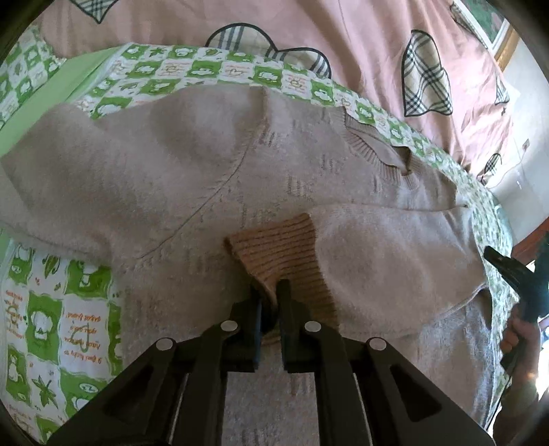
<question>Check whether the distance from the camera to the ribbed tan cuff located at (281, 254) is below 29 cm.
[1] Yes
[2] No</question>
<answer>[1]</answer>
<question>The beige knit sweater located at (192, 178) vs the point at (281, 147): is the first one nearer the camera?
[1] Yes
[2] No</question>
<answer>[1]</answer>
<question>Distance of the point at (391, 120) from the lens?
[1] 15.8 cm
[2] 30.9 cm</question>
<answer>[2]</answer>
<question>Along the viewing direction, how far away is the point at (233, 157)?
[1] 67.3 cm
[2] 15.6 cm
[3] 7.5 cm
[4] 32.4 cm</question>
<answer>[2]</answer>
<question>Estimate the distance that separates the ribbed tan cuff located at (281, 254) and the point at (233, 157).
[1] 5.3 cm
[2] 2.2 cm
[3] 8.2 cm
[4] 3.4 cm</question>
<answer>[3]</answer>
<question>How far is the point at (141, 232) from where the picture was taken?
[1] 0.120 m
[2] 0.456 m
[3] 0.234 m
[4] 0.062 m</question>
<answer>[1]</answer>
